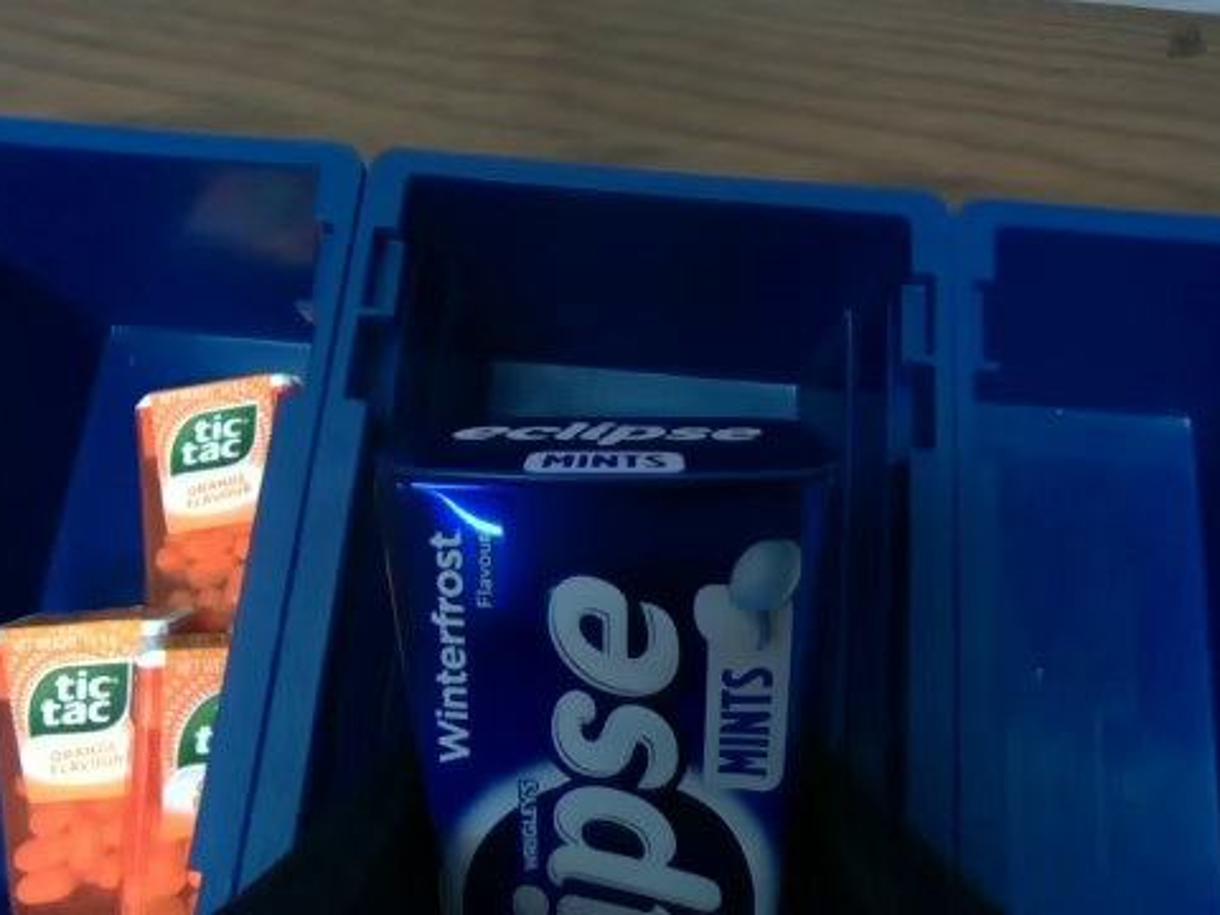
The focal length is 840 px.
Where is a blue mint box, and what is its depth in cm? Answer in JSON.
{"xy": [616, 687], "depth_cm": 6.3}
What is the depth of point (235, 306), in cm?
19.2
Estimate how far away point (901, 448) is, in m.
0.13
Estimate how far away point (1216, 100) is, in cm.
24.2
